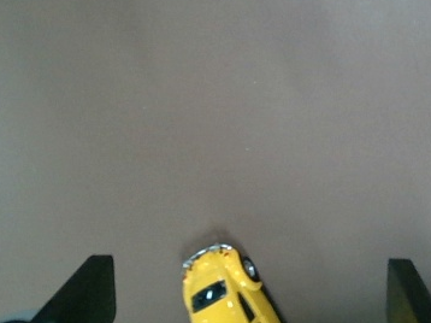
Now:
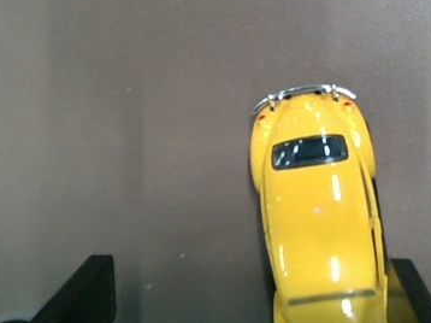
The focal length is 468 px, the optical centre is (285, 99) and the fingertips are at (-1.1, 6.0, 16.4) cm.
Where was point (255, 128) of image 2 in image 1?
[183, 285]
